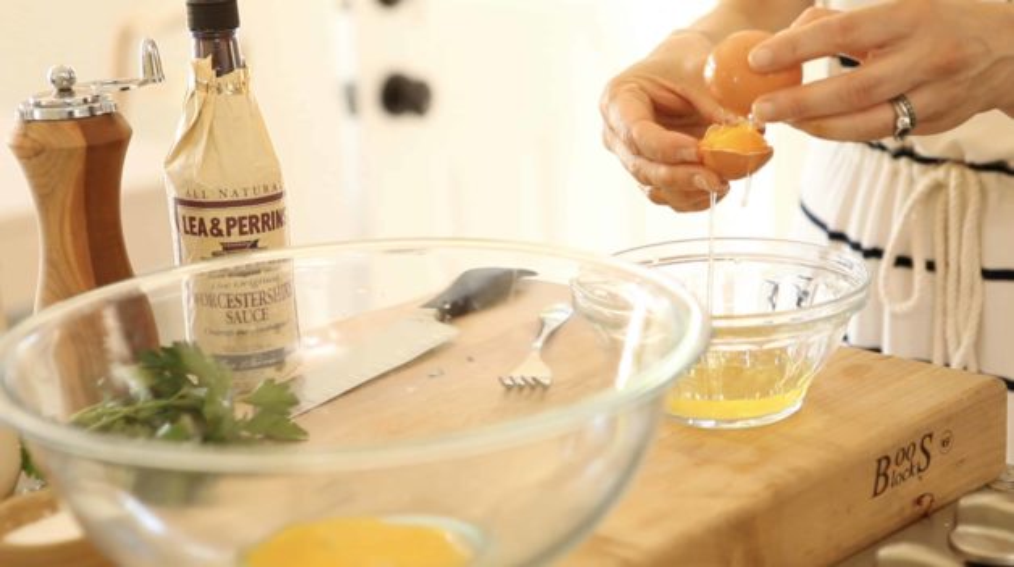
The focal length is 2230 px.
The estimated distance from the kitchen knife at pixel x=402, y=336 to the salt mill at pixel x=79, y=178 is 0.22 m.
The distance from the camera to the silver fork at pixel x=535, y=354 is 1.34 m.
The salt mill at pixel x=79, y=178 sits 1.34 m from the camera.
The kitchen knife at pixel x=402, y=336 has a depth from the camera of 1.41 m.
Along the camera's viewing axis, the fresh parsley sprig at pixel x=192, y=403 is 1.21 m out.
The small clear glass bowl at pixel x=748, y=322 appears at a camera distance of 1.34 m.
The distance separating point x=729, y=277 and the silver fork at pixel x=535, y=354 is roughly 0.20 m.
